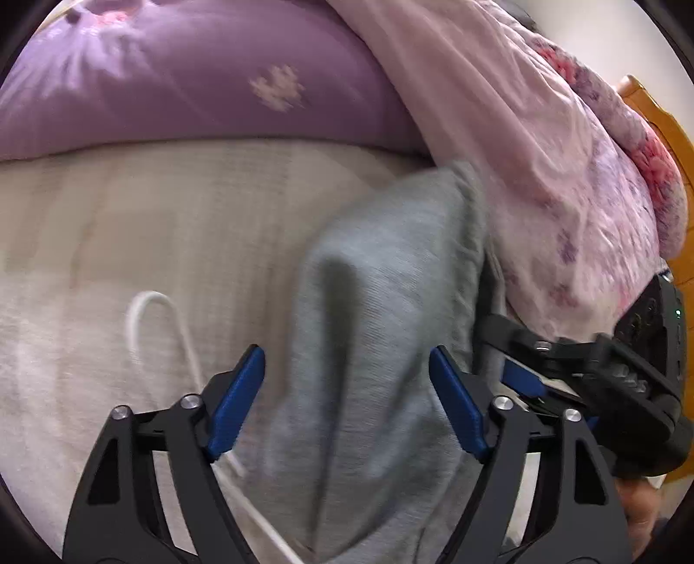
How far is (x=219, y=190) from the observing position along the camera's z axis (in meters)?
0.15

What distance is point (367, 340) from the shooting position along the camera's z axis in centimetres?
9.3

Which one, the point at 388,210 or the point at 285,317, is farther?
the point at 285,317

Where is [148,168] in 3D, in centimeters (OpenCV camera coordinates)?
(-13.6, -7.5, 13.2)

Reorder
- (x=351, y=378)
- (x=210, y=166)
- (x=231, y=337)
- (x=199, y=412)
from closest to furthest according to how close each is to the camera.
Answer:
(x=199, y=412) < (x=351, y=378) < (x=231, y=337) < (x=210, y=166)

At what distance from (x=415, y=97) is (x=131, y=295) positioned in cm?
21.7

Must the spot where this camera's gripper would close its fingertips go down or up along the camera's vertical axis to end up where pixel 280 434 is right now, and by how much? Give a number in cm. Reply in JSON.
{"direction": "down", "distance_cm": 2.9}

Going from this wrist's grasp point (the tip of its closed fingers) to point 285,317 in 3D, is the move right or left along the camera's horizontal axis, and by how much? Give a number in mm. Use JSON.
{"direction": "left", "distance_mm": 33}

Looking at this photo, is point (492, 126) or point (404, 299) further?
point (492, 126)

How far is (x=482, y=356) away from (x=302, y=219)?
12.7 centimetres

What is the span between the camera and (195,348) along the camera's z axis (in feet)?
0.39

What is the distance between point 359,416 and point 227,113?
0.19m

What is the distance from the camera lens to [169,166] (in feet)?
0.45

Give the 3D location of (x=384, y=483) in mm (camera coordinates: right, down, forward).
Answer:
(16, 88, 89)

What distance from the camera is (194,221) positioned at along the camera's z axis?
13.5cm

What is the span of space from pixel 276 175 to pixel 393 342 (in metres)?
0.13

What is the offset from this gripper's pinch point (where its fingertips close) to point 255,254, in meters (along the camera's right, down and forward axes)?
(-0.051, -0.049, 0.012)

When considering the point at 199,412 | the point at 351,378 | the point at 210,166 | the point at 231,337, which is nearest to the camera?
the point at 199,412

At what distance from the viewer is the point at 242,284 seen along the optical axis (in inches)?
5.33

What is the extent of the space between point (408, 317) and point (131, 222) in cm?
16.5

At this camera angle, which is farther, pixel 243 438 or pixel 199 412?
pixel 243 438

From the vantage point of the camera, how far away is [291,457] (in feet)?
0.30

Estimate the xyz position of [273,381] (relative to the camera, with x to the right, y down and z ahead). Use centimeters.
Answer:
(-3.8, 5.2, 12.6)

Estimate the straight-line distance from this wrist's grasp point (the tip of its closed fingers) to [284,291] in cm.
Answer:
4.5

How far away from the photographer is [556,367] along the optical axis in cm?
8.5

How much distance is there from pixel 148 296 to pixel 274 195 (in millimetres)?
97

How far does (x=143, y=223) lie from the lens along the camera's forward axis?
12.4 cm
